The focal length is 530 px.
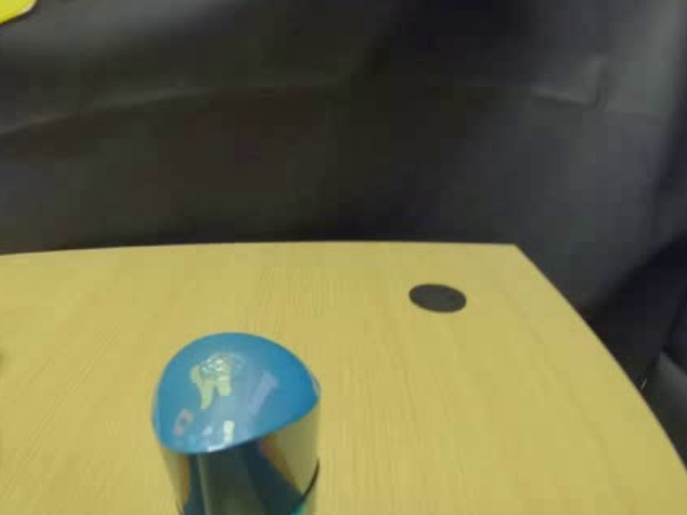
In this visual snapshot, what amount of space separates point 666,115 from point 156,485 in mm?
840

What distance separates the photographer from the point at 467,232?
0.73m

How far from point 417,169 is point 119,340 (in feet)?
1.48

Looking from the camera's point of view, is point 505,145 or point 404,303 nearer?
point 404,303

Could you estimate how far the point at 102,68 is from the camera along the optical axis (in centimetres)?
59.8

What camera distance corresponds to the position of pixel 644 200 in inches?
28.43

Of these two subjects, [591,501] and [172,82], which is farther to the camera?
[172,82]

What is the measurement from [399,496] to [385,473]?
20 mm

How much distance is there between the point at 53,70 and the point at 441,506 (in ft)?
2.31

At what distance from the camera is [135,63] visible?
0.60 m

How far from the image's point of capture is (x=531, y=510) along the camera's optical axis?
9.74 inches

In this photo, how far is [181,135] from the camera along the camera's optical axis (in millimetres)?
646

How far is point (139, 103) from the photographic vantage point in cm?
62.3

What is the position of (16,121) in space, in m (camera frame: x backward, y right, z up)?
(-0.617, -0.435, 0.240)

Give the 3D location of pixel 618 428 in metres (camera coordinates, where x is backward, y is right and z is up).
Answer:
(-0.313, 0.196, -0.120)

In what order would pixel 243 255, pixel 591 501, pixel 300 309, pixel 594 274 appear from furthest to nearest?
pixel 594 274
pixel 243 255
pixel 300 309
pixel 591 501

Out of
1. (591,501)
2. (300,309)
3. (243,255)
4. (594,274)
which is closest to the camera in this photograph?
(591,501)

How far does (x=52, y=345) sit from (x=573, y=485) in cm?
41.6

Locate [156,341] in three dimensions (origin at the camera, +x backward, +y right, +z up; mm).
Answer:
(-402, -150, -75)

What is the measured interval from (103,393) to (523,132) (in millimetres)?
615

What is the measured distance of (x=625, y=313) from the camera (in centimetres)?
80.0

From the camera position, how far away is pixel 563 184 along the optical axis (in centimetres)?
70.5

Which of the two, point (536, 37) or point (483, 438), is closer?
point (483, 438)
